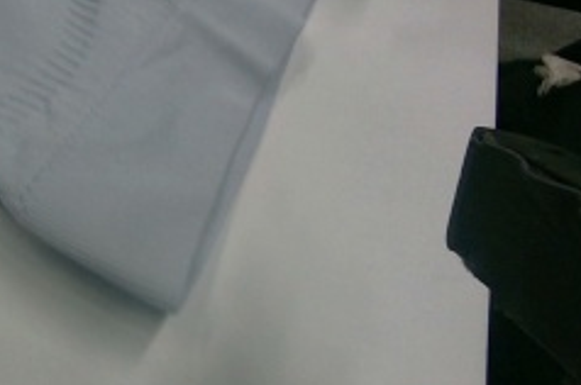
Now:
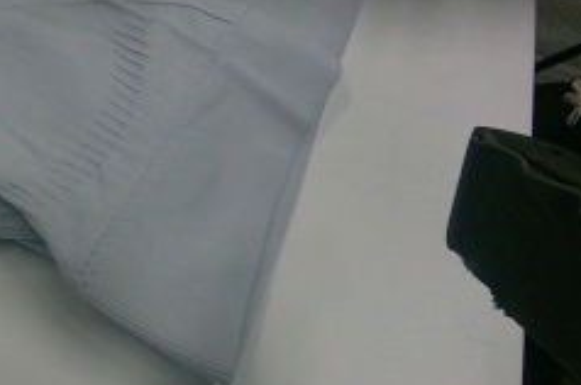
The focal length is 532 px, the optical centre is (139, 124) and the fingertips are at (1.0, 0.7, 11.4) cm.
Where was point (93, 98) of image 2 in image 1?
[46, 40]
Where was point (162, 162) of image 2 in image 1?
[114, 99]
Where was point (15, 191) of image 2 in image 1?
out of view
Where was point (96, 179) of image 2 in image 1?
[43, 112]
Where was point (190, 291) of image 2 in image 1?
[138, 219]
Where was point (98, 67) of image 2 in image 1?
[53, 11]
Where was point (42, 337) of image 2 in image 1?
out of view
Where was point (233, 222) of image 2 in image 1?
[188, 161]
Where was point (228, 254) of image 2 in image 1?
[181, 189]
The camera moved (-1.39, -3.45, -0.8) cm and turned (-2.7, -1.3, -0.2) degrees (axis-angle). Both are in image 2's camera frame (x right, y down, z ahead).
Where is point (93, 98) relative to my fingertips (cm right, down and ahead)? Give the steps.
Same point in image 1: (46, 40)
Lens distortion: small
Corrected for the turn = (46, 40) rotated by (2.7, 1.3, 0.2) degrees = (58, 14)
Parallax in y = 14 - 98 = -84 px
Pixels from centre = 14 - 124 = -110 px
Depth = (focal length · move down - pixels from centre · move ahead) / parallax = (532 · (-3.45) - (-110) · (-0.8)) / (-84) = (-1835.4 - 88) / (-84) = -1923.4 / (-84) = 22.9 cm
Right of the camera = (x - centre x) · depth / focal length = (93 - 139) · 22.9 / 532 = -2.0 cm
Down from the camera = (y - centre y) · depth / focal length = (98 - 124) · 22.9 / 532 = -1.1 cm
Offset = (right, down, depth) - fingertips = (-2.0, -1.1, 22.9) - (1.0, 0.7, 11.4) = (-3.0, -1.8, 11.5) cm
Would the fingertips close on that exact spot? no
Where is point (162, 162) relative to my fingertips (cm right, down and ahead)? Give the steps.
Same point in image 1: (114, 99)
Lens distortion: small
Corrected for the turn = (114, 99) rotated by (2.7, 1.3, 0.2) degrees = (126, 74)
Parallax in y = 74 - 162 = -88 px
Pixels from centre = 74 - 124 = -50 px
Depth = (focal length · move down - pixels from centre · move ahead) / parallax = (532 · (-3.45) - (-50) · (-0.8)) / (-88) = (-1835.4 - 40) / (-88) = -1875.4 / (-88) = 21.3 cm
Right of the camera = (x - centre x) · depth / focal length = (162 - 139) · 21.3 / 532 = 0.9 cm
Down from the camera = (y - centre y) · depth / focal length = (162 - 124) · 21.3 / 532 = 1.5 cm
Offset = (right, down, depth) - fingertips = (0.9, 1.5, 21.3) - (1.0, 0.7, 11.4) = (-0.1, 0.8, 9.9) cm
Would the fingertips close on that exact spot? no
